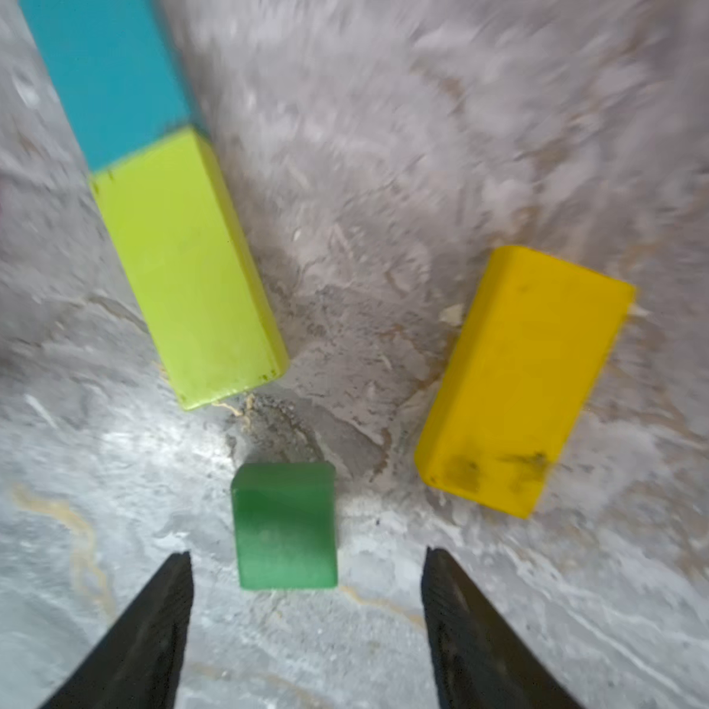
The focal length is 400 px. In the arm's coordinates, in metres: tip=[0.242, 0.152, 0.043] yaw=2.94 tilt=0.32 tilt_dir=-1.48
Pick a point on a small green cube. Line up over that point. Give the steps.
Small green cube: pixel (286, 527)
Going straight down, the gripper lands at: (319, 539)
Gap right in the picture: about -0.010 m
Gap up in the picture: about 0.003 m
Picture right, in the arm's axes = (cos(yaw), sin(yaw)) = (cos(2.94), sin(2.94)) = (-0.980, 0.200)
Picture up, in the arm's axes = (-sin(yaw), cos(yaw)) = (-0.200, -0.980)
Move = gap right * picture right + gap up * picture up = -0.010 * (-0.980, 0.200) + 0.003 * (-0.200, -0.980) = (0.009, -0.005) m
New position = tip + move = (0.242, 0.152) + (0.009, -0.005) = (0.251, 0.147) m
Distance to move = sqrt(0.009^2 + (-0.005)^2) = 0.010 m
Already lined up (within 0.02 m)? 0.010 < 0.02, so yes
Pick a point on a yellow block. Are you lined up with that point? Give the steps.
Yellow block: pixel (523, 376)
Going straight down, the gripper lands at: (319, 539)
Gap right in the picture: about 0.050 m
Gap up in the picture: about 0.044 m
Picture right, in the arm's axes = (cos(yaw), sin(yaw)) = (cos(2.94), sin(2.94)) = (-0.980, 0.200)
Picture up, in the arm's axes = (-sin(yaw), cos(yaw)) = (-0.200, -0.980)
Move = gap right * picture right + gap up * picture up = 0.050 * (-0.980, 0.200) + 0.044 * (-0.200, -0.980) = (-0.058, -0.033) m
New position = tip + move = (0.242, 0.152) + (-0.058, -0.033) = (0.184, 0.119) m
Distance to move = sqrt((-0.058)^2 + (-0.033)^2) = 0.067 m
Lined up (within 0.02 m)? 0.067 >= 0.02, so no
